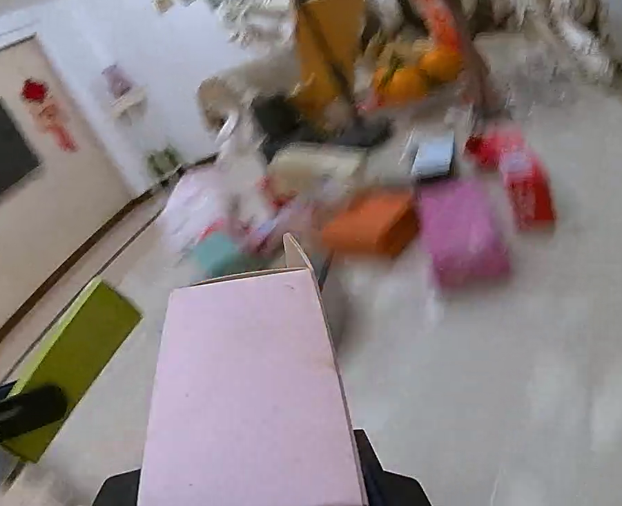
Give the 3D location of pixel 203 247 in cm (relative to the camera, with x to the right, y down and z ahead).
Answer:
(-10.4, -0.6, 40.8)

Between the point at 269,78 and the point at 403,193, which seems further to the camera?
the point at 269,78

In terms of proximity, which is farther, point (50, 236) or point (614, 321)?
point (50, 236)

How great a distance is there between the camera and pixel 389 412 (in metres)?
0.22

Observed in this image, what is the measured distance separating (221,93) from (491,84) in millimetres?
1388

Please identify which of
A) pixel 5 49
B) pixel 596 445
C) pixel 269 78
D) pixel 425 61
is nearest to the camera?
pixel 596 445

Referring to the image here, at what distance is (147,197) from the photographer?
3.74 meters

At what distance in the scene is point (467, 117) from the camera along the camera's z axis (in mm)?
575

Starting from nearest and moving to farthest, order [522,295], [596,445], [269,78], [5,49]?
[596,445] → [522,295] → [269,78] → [5,49]

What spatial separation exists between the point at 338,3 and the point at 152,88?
3.03 metres

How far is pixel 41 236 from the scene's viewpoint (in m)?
2.85

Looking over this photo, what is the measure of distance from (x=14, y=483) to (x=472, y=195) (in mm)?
482

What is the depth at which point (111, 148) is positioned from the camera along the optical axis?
136.47 inches

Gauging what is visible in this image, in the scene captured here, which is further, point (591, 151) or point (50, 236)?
point (50, 236)

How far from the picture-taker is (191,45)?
3.06 meters

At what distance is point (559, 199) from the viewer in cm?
32.9

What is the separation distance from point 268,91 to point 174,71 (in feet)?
6.28

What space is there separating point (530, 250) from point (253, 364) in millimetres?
259

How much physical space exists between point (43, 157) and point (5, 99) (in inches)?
25.18

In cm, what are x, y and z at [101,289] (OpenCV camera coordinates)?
(-9.7, 1.4, 17.9)

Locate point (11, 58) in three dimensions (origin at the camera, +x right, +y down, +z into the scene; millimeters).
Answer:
(-2428, -1826, 2687)

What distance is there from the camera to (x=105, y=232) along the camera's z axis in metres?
3.41

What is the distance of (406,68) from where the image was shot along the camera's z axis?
649 mm
